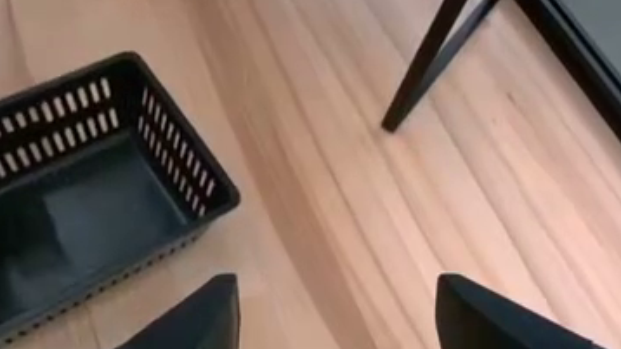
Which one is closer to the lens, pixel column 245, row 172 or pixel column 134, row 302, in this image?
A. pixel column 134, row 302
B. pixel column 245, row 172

A.

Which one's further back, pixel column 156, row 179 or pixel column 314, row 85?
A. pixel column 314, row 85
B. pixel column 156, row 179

A.

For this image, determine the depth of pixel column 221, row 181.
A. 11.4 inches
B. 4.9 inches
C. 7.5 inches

A.

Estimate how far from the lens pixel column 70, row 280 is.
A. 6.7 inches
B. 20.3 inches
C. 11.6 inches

C.

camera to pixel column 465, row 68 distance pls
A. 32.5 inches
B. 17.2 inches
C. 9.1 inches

B.

